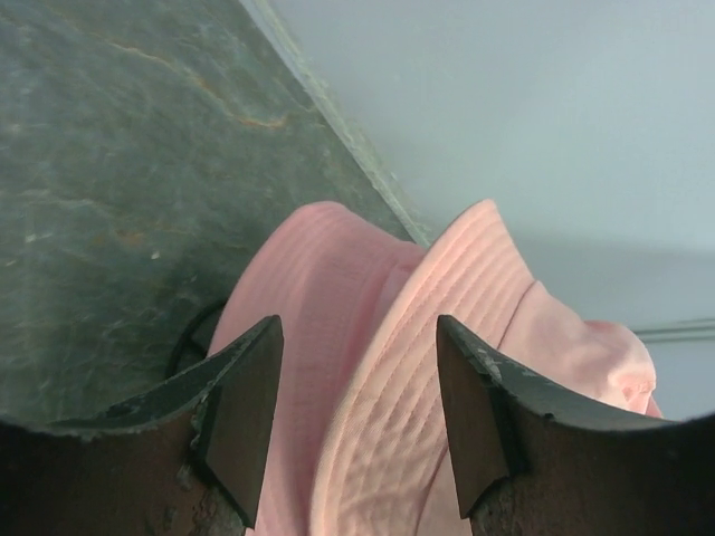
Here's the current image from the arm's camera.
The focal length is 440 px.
Looking at this photo, is point (688, 517) or point (209, 371) farther from where the picture was taken?

Point (209, 371), I'd say.

Tell me which of point (350, 336) and point (282, 150) is more distant from the lens.

Looks like point (282, 150).

what's the gap in depth from point (590, 381) to point (11, 280)

Something like 3.2cm.

What's the z-distance of point (266, 19) from the camera?

Maybe 42.2cm.

Measure point (282, 150) to point (11, 280), straight line.

They're about 26.1cm apart.

